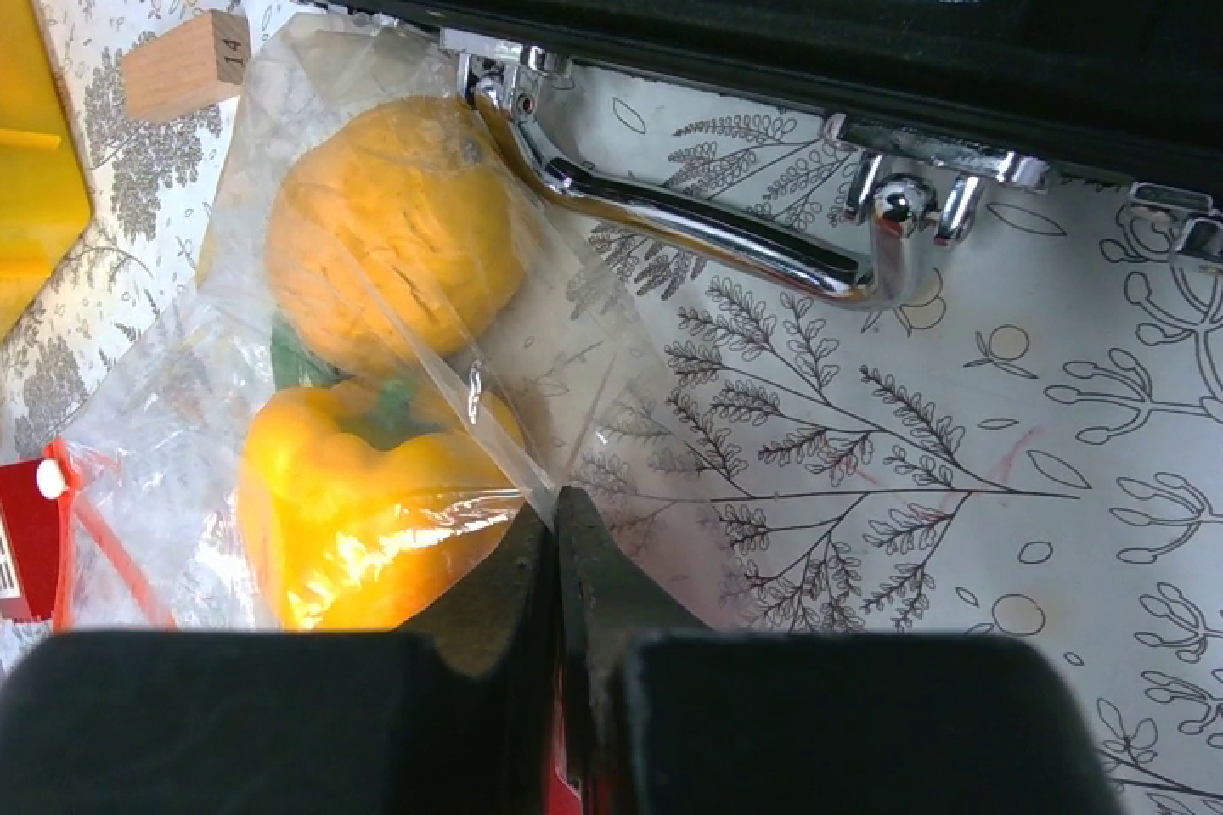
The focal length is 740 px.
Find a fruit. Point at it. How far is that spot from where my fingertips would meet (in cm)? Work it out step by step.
Where the fingertips would meet: pixel (560, 506), depth ≈ 14.9 cm
Fruit: pixel (400, 233), depth ≈ 17.4 cm
Forward = object depth - fingertip depth = 17.4 - 14.9 = 2.5 cm
Right of the fingertips ≈ -3.8 cm
Down from the fingertips ≈ -6.2 cm
Total distance = √(forward² + right² + down²) = √(2.5² + (-3.8)² + (-6.2)²) = 7.7 cm
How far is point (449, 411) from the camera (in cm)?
18.1
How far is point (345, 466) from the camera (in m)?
0.163
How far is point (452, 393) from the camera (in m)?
0.181
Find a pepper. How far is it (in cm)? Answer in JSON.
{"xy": [374, 513], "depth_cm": 15.6}
